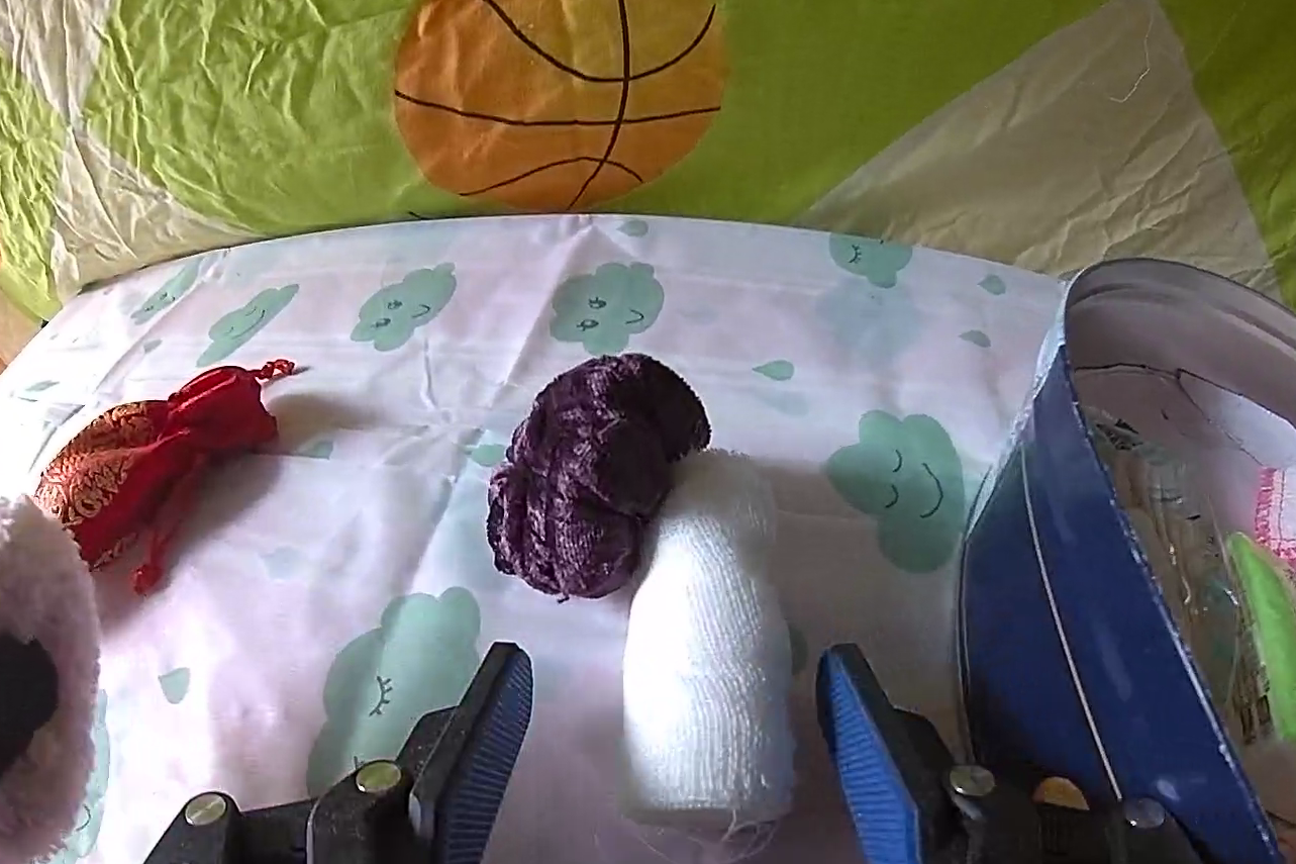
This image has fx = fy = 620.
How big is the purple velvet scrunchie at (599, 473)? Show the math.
Physical span ≈ 5.5 cm
Opposite edges: (528, 584), (655, 360)
Apparent span = √((655 - 528)² + (584 - 360)²) = 257 px
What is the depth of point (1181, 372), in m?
0.19
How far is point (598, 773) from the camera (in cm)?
12.0
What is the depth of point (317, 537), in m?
0.16
